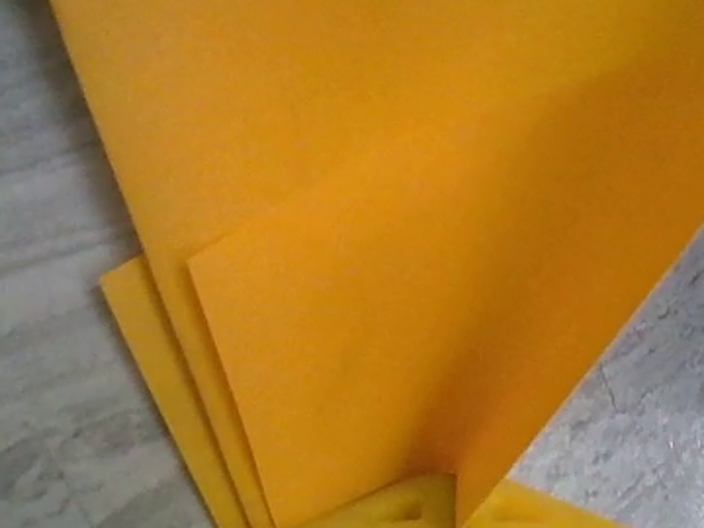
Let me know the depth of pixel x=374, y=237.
Approximately 8 cm
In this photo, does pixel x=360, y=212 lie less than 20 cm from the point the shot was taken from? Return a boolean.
True
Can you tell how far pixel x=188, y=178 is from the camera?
Approximately 7 cm
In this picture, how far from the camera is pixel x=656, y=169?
Approximately 8 cm
